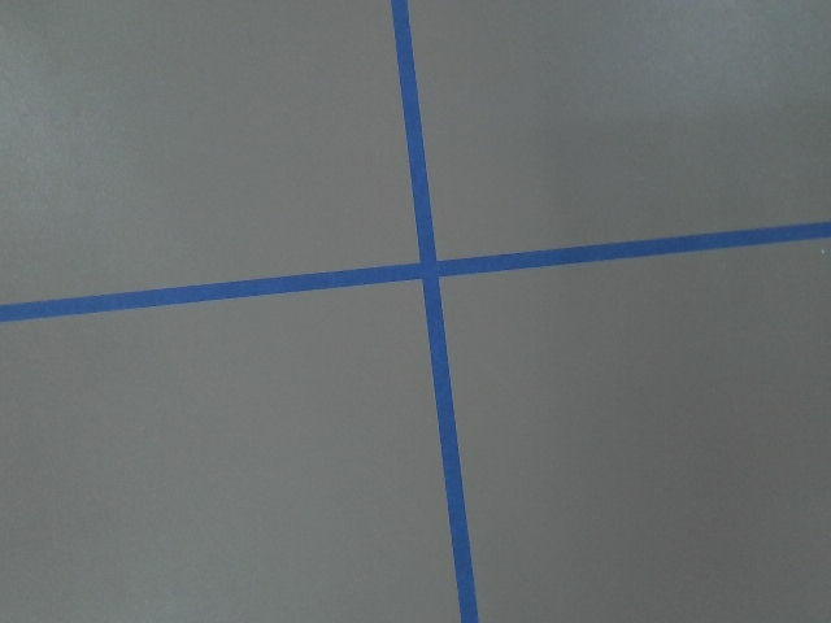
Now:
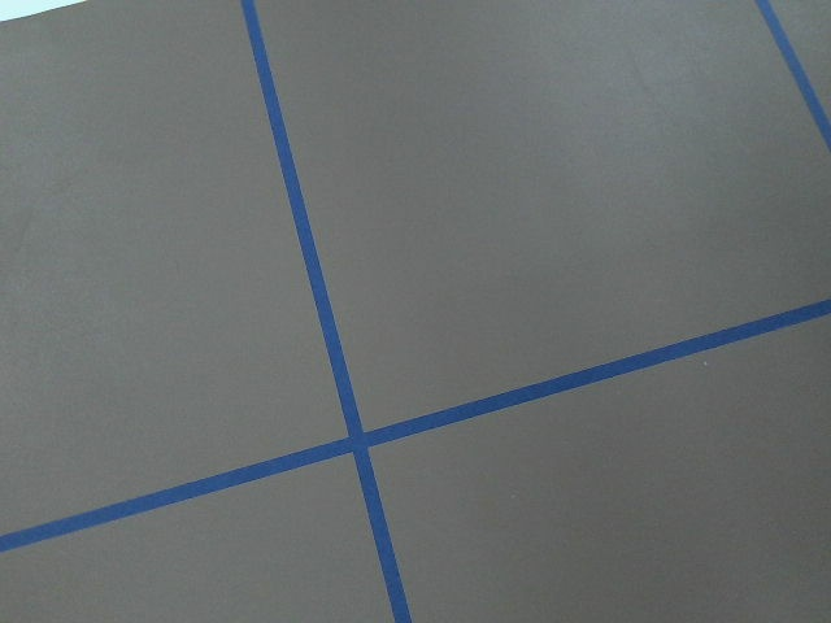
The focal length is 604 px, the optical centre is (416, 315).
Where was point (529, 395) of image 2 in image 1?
[623, 252]
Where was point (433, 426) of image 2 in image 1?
[513, 267]
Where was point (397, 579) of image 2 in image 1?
[451, 418]
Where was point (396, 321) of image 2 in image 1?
[492, 145]
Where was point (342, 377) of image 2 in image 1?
[422, 196]
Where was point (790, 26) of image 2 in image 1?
out of view
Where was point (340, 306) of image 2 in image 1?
[432, 118]
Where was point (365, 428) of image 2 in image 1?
[439, 257]
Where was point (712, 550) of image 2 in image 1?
[782, 444]
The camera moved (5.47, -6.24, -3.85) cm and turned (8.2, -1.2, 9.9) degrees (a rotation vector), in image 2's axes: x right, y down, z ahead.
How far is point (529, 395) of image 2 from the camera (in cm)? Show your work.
Match in image 1: (623, 252)
Lens distortion: small
With the camera's turn undone = (623, 252) rotated by (-8.2, 1.2, -9.9) degrees = (629, 302)
Shift in x = 629 − 529 = 100 px
Pixels from centre = 629 − 416 = 213 px
Depth = (focal length × move right − pixels from centre × move ahead) ÷ shift = (604 × 5.47 − 213 × (-3.85)) ÷ 100 = (3303.88 − (-820.05)) ÷ 100 = 4123.93 ÷ 100 = 41.2 cm
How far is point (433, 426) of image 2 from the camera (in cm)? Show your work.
Match in image 1: (513, 267)
Lens distortion: small
With the camera's turn undone = (513, 267) rotated by (-8.2, 1.2, -9.9) degrees = (523, 336)
Shift in x = 523 − 433 = 90 px
Pixels from centre = 523 − 416 = 107 px
Depth = (focal length × move right − pixels from centre × move ahead) ÷ shift = (604 × 5.47 − 107 × (-3.85)) ÷ 90 = (3303.88 − (-411.95)) ÷ 90 = 3715.83 ÷ 90 = 41.3 cm
